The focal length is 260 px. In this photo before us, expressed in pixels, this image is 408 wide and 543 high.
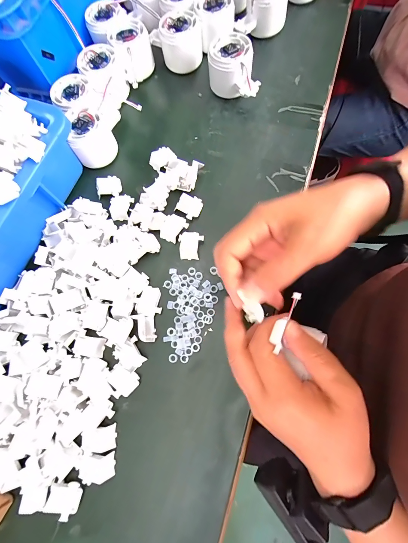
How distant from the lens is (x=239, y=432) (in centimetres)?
24.7

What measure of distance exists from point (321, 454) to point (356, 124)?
66.6 centimetres

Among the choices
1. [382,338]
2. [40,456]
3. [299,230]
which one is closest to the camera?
[299,230]

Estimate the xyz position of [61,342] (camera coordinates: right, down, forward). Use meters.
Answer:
(-0.157, 0.079, 0.281)

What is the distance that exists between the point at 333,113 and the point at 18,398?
74.8cm

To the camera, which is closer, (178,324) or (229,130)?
(178,324)

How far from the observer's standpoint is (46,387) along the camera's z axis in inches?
9.83

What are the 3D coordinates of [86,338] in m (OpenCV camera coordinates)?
(-0.130, 0.074, 0.284)

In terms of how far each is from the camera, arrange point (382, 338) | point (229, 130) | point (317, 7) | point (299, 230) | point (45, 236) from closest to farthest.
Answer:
1. point (299, 230)
2. point (382, 338)
3. point (45, 236)
4. point (229, 130)
5. point (317, 7)

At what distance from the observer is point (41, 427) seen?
0.252 meters

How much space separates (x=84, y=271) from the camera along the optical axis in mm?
292

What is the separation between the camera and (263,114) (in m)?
0.357

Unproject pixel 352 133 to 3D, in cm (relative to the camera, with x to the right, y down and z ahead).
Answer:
(34.3, -32.0, 58.9)

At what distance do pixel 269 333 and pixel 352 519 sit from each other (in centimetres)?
14.3

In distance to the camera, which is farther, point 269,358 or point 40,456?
point 40,456

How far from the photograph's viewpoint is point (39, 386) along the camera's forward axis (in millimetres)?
249

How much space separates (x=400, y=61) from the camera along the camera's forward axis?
1.689ft

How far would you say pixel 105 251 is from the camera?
29.9cm

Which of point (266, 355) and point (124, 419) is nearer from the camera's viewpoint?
point (266, 355)

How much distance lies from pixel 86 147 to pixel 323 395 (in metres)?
0.364

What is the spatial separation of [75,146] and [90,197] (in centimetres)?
6.3

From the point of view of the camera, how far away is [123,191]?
1.106 ft

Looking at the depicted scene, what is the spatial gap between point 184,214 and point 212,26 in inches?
10.97
